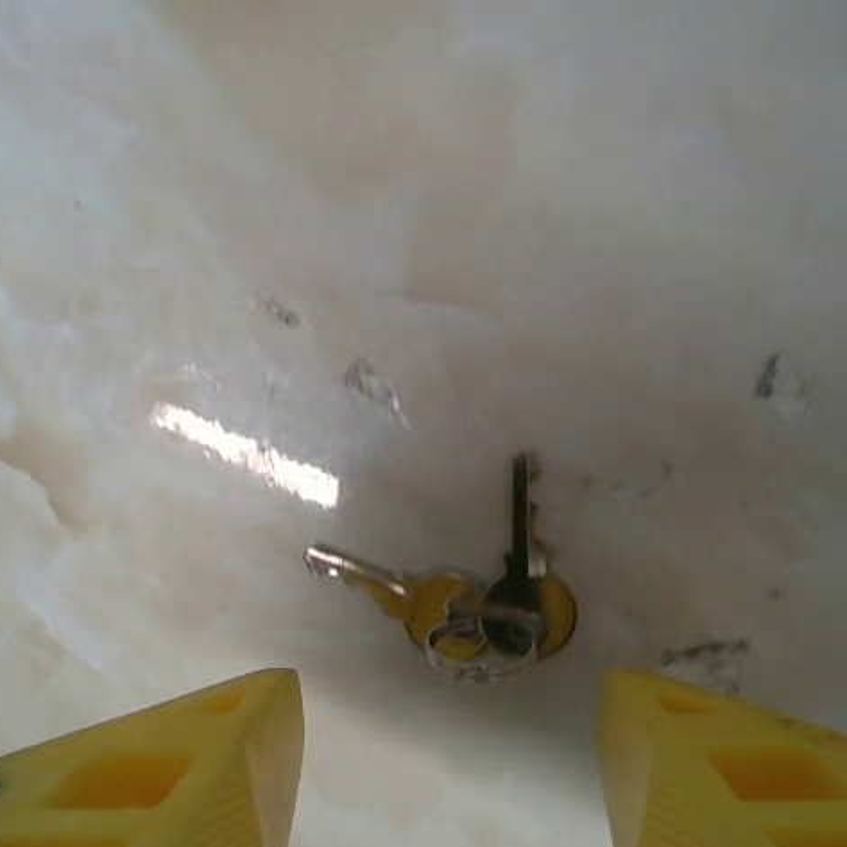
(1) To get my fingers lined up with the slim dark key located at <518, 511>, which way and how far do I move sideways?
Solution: right by 0.4 inches
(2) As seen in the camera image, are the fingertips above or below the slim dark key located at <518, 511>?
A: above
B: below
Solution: B: below
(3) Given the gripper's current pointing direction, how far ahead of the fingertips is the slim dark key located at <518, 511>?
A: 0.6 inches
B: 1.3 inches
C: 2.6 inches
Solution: A: 0.6 inches
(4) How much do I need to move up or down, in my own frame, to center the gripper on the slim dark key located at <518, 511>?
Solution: up by 0.8 inches
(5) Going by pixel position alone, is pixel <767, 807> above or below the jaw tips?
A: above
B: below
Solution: B: below
